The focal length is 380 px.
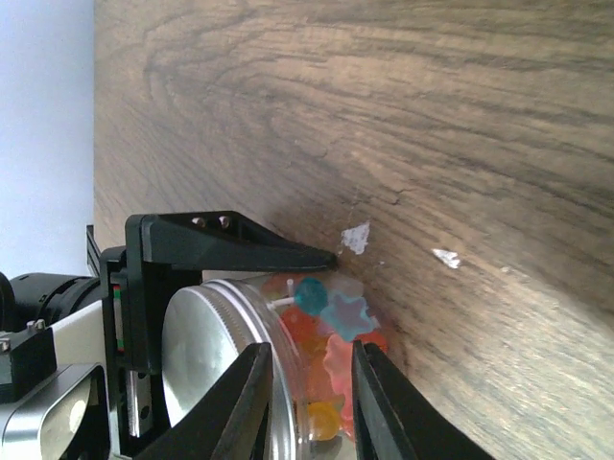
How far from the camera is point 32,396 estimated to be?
115 mm

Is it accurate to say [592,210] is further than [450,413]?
No

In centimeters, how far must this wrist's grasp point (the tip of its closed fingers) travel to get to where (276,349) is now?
2.0

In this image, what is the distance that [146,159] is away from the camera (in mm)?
364

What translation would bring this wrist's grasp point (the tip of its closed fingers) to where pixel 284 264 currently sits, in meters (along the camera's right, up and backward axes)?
(-0.010, 0.020, -0.061)

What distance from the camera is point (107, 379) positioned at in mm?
167

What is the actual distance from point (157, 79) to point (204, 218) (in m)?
0.206

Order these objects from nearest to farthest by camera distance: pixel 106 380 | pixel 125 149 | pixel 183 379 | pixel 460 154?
pixel 460 154 → pixel 183 379 → pixel 106 380 → pixel 125 149

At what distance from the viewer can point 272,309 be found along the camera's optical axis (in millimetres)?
128

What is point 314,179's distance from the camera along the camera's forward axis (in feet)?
0.586

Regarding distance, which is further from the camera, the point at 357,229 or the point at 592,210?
the point at 357,229

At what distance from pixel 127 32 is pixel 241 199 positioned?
270 millimetres

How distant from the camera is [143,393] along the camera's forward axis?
17.6 cm

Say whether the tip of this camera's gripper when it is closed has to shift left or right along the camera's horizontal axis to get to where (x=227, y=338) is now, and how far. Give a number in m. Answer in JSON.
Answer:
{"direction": "left", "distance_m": 0.025}

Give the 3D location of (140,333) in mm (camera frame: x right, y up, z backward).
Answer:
(-71, -45, -160)

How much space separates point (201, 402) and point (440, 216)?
3.90 inches

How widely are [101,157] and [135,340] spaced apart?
0.424 m

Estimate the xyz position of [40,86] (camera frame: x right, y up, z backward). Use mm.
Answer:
(-359, 195, -503)

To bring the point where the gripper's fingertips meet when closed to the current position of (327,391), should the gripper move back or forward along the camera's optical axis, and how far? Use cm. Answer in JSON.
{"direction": "forward", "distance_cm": 3.5}

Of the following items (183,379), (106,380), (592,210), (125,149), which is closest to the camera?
(592,210)

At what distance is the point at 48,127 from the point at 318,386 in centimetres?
58.2

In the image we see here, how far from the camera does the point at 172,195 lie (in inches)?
12.57

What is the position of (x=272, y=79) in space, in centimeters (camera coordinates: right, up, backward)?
(-1.7, 7.9, -19.6)

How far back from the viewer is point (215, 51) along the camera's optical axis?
24.1 cm

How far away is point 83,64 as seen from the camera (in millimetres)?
522

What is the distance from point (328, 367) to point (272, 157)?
0.379ft

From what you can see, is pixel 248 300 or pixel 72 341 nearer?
pixel 248 300
